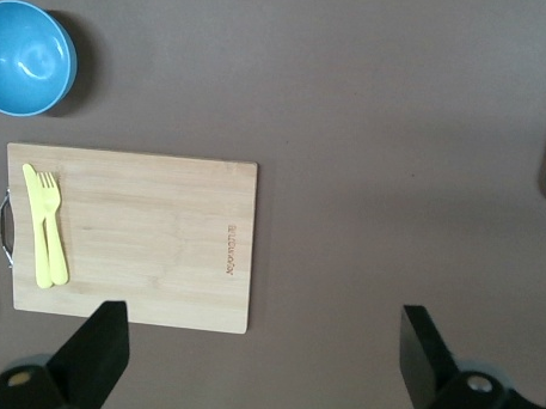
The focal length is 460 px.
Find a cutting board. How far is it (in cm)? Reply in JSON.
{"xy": [155, 227], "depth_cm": 61.1}
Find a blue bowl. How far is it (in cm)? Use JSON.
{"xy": [18, 54], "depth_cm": 57.3}
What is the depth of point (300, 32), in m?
0.571
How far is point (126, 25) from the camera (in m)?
0.579
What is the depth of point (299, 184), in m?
0.604
